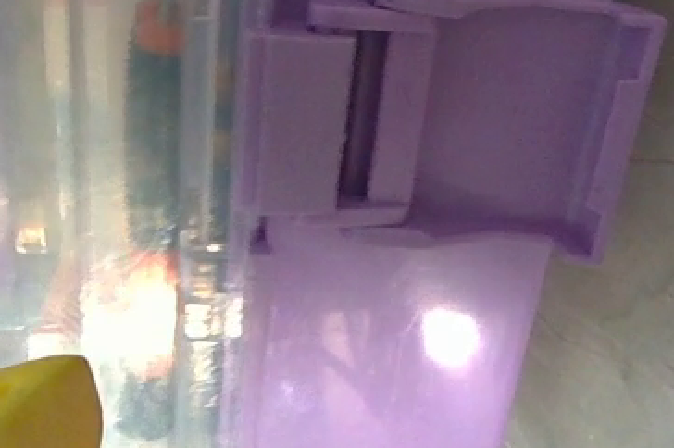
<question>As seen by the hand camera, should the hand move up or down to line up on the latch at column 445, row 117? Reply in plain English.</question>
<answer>Go up.</answer>
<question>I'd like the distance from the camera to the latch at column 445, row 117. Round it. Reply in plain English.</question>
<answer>Depth: 13 cm.</answer>
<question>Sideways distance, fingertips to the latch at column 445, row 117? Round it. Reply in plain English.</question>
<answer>Looks like 1 cm to the right.</answer>
